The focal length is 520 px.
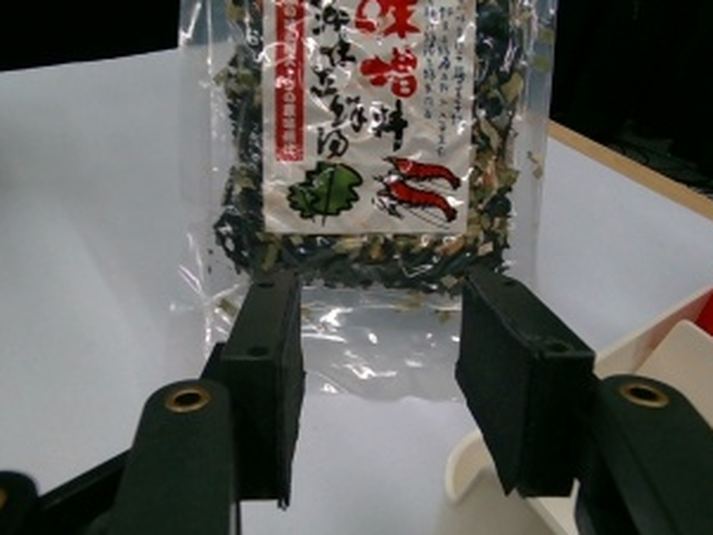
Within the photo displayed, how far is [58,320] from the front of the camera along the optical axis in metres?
0.267

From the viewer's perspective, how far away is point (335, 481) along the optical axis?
0.711 ft

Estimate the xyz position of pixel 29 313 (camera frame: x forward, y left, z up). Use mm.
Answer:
(269, 176, -25)

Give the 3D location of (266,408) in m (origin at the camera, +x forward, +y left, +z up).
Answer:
(0.071, 0.013, -0.020)

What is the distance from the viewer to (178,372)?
9.85 inches

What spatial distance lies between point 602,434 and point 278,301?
0.053m

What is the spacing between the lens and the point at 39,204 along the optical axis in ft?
1.115

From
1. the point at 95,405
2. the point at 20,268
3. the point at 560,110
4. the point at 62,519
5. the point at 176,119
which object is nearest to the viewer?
the point at 62,519

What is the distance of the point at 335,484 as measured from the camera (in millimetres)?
216

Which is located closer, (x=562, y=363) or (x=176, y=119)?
(x=562, y=363)

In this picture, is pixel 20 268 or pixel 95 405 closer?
pixel 95 405

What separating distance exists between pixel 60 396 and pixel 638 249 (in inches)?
14.37

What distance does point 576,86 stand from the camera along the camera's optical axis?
1.547m

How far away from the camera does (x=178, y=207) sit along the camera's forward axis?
1.153 ft

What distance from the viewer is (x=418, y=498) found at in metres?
0.215

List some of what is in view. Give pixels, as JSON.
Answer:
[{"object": "bag", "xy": [382, 143]}]

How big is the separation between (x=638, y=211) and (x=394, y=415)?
27.7 cm
